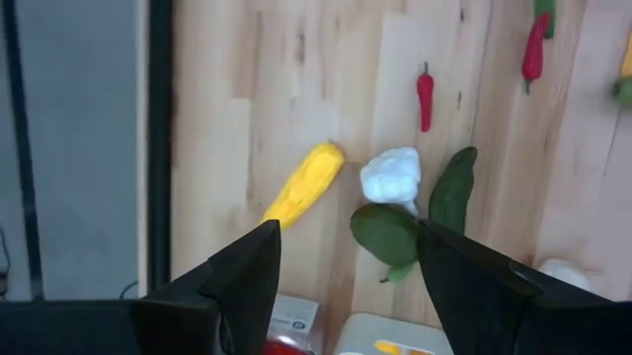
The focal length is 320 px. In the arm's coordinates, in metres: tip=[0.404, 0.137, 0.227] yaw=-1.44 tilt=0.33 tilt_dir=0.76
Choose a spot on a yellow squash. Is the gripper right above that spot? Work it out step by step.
Yellow squash: at (312, 177)
Going straight down, the gripper lands at: (371, 185)
Error right in the image ~ -0.057 m
Error up in the image ~ 0.006 m
Image right, in the arm's axes = (cos(yaw), sin(yaw)) = (cos(-1.44), sin(-1.44)) = (0.130, -0.991)
Image up, in the arm's axes = (-sin(yaw), cos(yaw)) = (0.991, 0.130)
Move = error right * image right + error up * image up = -0.057 * (0.130, -0.991) + 0.006 * (0.991, 0.130) = (-0.001, 0.057) m
Target = tip + move = (0.404, 0.137) + (-0.001, 0.057) = (0.403, 0.194) m
Length of the move = sqrt((-0.001)**2 + 0.057**2) = 0.057 m
Lined up (within 0.02 m)? 0.057 >= 0.02, so no
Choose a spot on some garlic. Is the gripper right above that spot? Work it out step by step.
Garlic: at (391, 173)
Going straight down, the gripper lands at: (371, 185)
Error right in the image ~ 0.018 m
Error up in the image ~ 0.011 m
Image right, in the arm's axes = (cos(yaw), sin(yaw)) = (cos(-1.44), sin(-1.44)) = (0.130, -0.991)
Image up, in the arm's axes = (-sin(yaw), cos(yaw)) = (0.991, 0.130)
Move = error right * image right + error up * image up = 0.018 * (0.130, -0.991) + 0.011 * (0.991, 0.130) = (0.013, -0.016) m
Target = tip + move = (0.404, 0.137) + (0.013, -0.016) = (0.417, 0.121) m
Length of the move = sqrt(0.013**2 + (-0.016)**2) = 0.021 m
Lined up (within 0.02 m)? 0.021 >= 0.02, so no
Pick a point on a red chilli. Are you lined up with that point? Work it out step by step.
Red chilli: at (425, 80)
Going straight down, the gripper lands at: (371, 185)
Error right in the image ~ 0.048 m
Error up in the image ~ 0.098 m
Image right, in the arm's axes = (cos(yaw), sin(yaw)) = (cos(-1.44), sin(-1.44)) = (0.130, -0.991)
Image up, in the arm's axes = (-sin(yaw), cos(yaw)) = (0.991, 0.130)
Move = error right * image right + error up * image up = 0.048 * (0.130, -0.991) + 0.098 * (0.991, 0.130) = (0.103, -0.035) m
Target = tip + move = (0.404, 0.137) + (0.103, -0.035) = (0.507, 0.102) m
Length of the move = sqrt(0.103**2 + (-0.035)**2) = 0.109 m
Lined up (within 0.02 m)? 0.109 >= 0.02, so no
